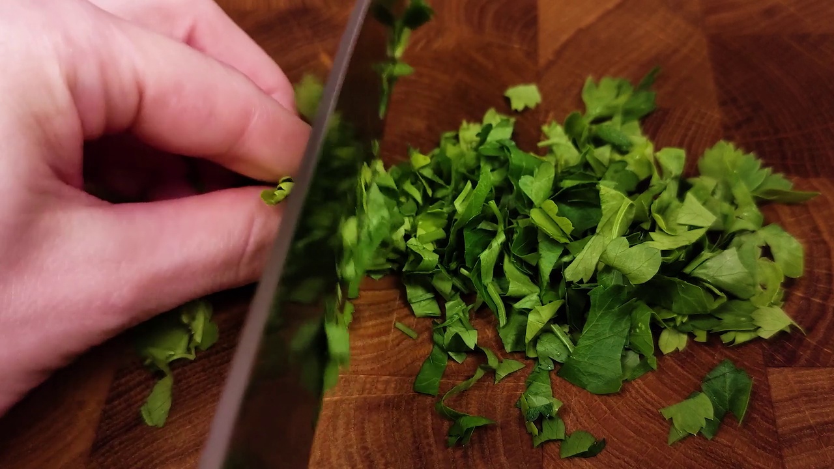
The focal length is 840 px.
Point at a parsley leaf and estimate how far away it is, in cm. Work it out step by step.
Pixel: (601, 342)
Edge pixels: (588, 389), (617, 285)
Apparent size = sqrt((617 - 588)**2 + (389 - 285)**2) = 108 px
Physical size ~ 3.0 cm
Depth = focal length * physical size / apparent size = 840 * 3.0 / 108 = 23.3 cm
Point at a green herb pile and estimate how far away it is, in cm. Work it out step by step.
Pixel: (581, 247)
Edge pixels: (374, 257), (798, 243)
Apparent size = sqrt((798 - 374)**2 + (257 - 243)**2) = 424 px
Physical size ~ 12.4 cm
Depth = focal length * physical size / apparent size = 840 * 12.4 / 424 = 24.6 cm
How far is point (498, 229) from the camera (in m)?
0.25
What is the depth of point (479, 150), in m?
0.26
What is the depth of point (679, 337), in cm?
24.0
